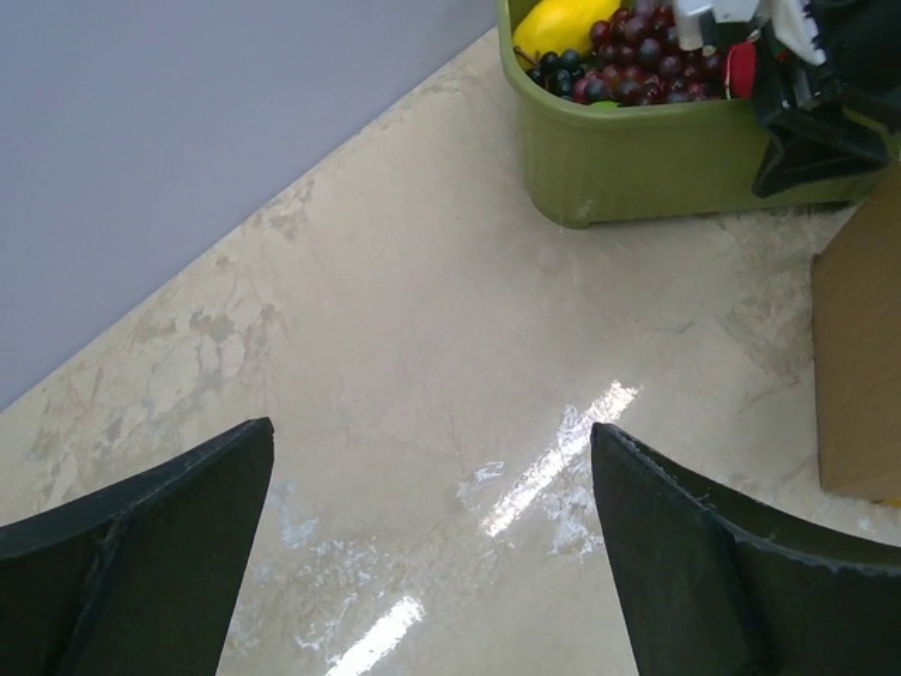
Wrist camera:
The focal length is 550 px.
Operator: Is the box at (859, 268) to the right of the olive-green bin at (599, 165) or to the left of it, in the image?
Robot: Right
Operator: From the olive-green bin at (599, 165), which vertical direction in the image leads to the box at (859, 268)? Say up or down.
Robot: Down
